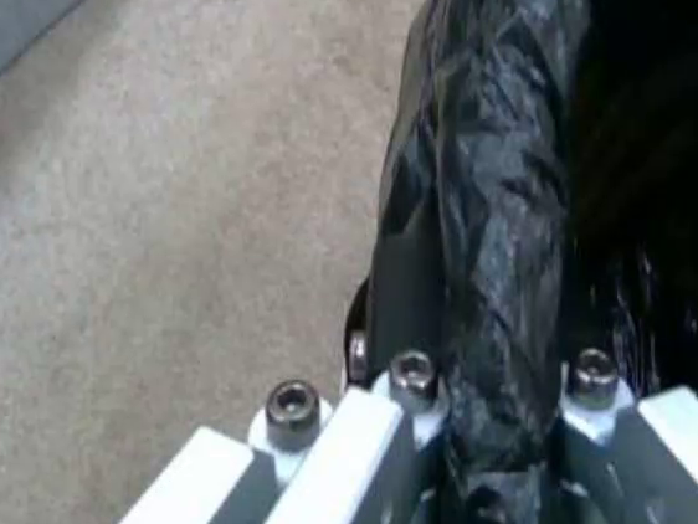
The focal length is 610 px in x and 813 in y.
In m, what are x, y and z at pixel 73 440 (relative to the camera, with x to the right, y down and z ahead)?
(-0.175, 0.085, 0.410)

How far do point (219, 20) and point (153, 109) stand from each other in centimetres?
8.9

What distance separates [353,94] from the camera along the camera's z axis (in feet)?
1.692

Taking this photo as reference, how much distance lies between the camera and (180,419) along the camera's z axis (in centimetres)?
41.5

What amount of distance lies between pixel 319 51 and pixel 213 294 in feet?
0.629

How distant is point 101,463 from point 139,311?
0.080m

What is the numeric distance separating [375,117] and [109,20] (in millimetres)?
241

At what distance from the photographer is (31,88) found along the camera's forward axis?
51.1 cm

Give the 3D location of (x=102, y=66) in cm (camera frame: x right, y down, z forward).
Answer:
(-20.4, -12.3, 52.3)

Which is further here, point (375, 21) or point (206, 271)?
point (375, 21)

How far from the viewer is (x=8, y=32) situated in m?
0.496

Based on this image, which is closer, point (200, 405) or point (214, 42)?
point (200, 405)

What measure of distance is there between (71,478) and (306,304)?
169 millimetres

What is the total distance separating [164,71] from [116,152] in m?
0.069

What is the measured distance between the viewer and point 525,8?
0.125m

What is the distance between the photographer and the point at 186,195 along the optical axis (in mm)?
478

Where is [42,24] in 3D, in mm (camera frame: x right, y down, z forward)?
(-251, -148, 519)

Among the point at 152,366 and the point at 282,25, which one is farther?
the point at 282,25

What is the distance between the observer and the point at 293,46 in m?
0.535

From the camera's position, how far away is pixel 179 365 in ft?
1.404

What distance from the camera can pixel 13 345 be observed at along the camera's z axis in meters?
0.434
